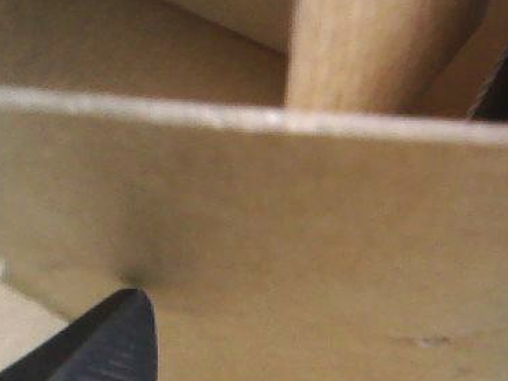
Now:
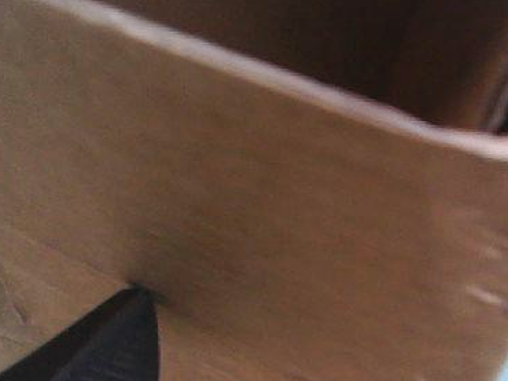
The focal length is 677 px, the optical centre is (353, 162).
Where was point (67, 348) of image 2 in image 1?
on the gripper
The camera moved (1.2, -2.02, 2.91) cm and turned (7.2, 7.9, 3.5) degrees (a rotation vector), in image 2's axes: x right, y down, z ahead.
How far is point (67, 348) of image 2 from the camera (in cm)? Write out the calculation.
Same point in image 1: it moves with the camera, so can't triangulate
Depth ≈ 9.5 cm
